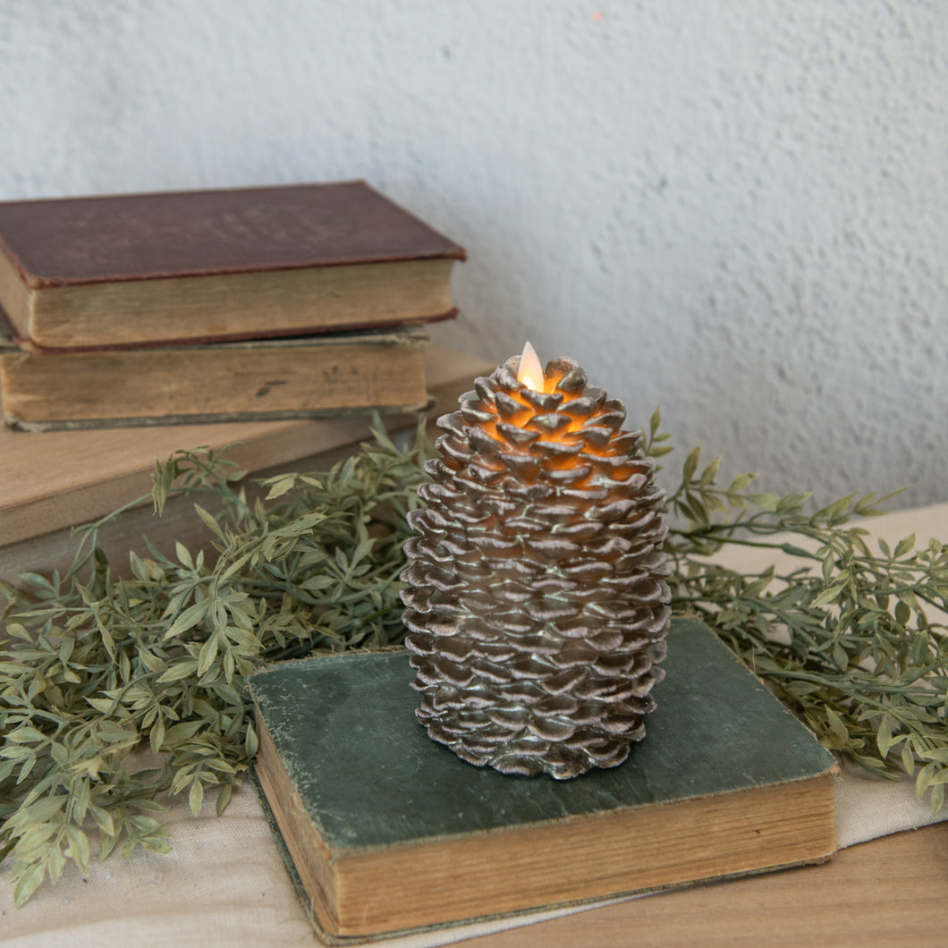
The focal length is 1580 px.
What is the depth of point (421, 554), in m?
0.556
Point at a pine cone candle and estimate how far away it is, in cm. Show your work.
Pixel: (538, 579)
Edge pixels: (531, 347), (535, 772)
Apparent span = √((535 − 531)² + (772 − 347)²) = 425 px
Actual span ≈ 14.5 cm
Depth = focal length × actual span ÷ apparent span = 1580 × 14.5 ÷ 425 = 53.9 cm
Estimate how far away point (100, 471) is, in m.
0.685
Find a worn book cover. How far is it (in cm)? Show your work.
Pixel: (529, 833)
Edge pixels: (268, 804), (833, 790)
Apparent span = √((833 − 268)² + (804 − 790)²) = 565 px
Actual span ≈ 19.6 cm
Depth = focal length × actual span ÷ apparent span = 1580 × 19.6 ÷ 565 = 54.8 cm
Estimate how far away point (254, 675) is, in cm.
60.4
